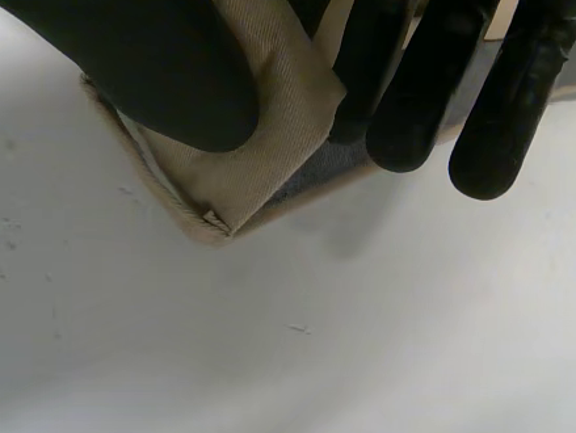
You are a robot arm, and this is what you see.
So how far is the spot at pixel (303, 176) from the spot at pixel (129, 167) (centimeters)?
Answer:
5.3 centimeters
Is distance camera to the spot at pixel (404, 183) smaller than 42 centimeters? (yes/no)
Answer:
yes
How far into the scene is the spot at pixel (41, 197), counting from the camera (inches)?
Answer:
5.4 inches
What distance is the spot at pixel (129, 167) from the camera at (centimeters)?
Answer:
14.6 centimeters
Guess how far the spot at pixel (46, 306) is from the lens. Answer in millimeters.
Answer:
135 millimeters
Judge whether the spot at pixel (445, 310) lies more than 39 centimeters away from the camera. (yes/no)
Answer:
no
